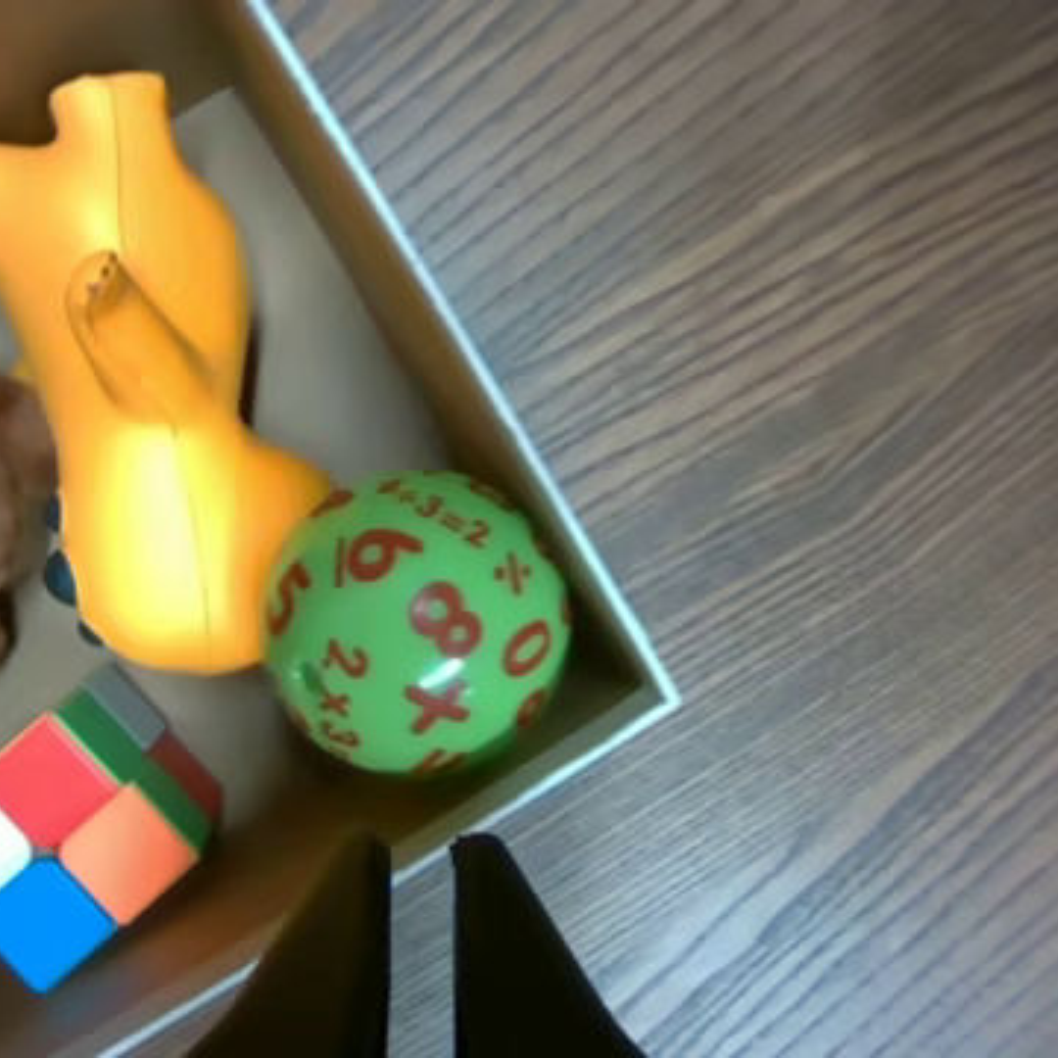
(1) Looking at this image, is the green ball placed to the right or the left of the yellow-orange toy?
a) left b) right
Solution: b) right
(2) Would a finger opening of 4 cm be too small for the green ball?
a) Yes b) No
Solution: a) Yes
(3) For a robot that picked up the small colour cube seen at (60, 839), which way would it carry it to reach the green ball, left or right in the frame?
a) left b) right
Solution: b) right
(4) In image coordinates, must the green ball move up or down to reach the yellow-orange toy?
a) down b) up
Solution: b) up
(5) If the small colour cube seen at (60, 839) is your reference, is the yellow-orange toy up or down in this image?
a) down b) up
Solution: b) up
